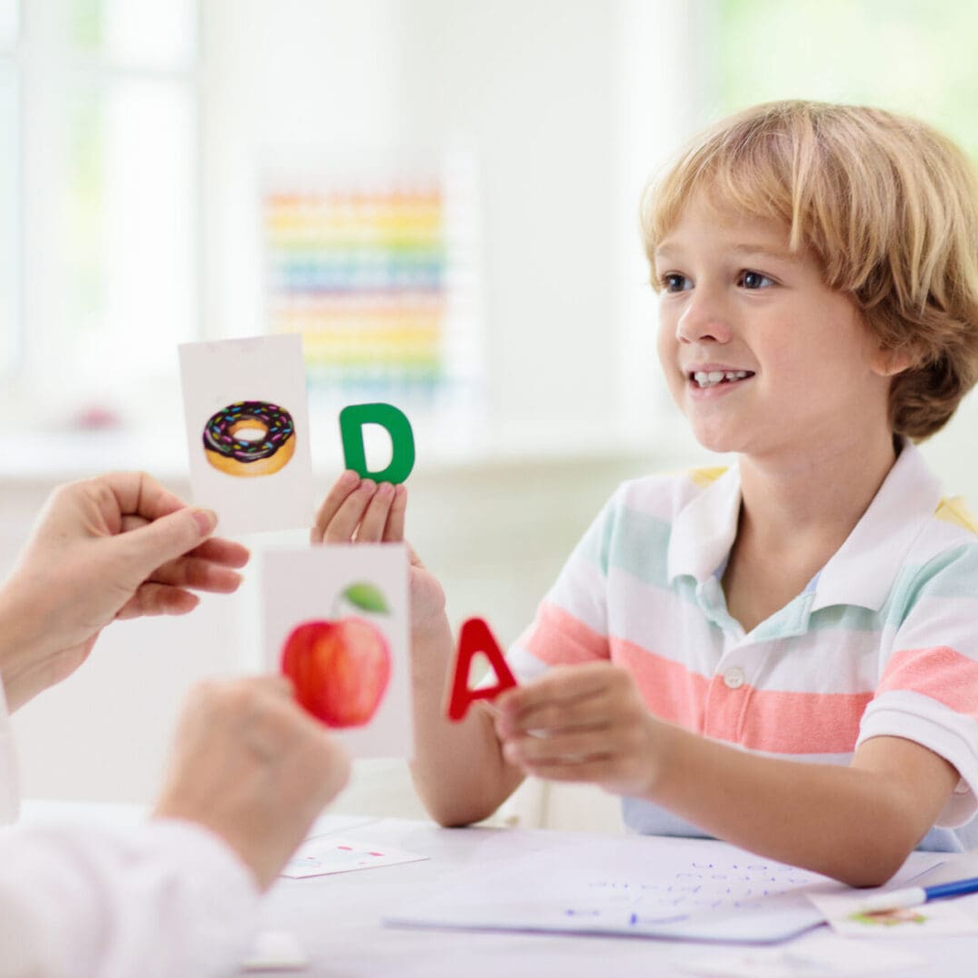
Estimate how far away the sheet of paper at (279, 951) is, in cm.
153.0
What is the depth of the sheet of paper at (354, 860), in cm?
170.9
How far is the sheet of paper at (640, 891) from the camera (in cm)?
161.7
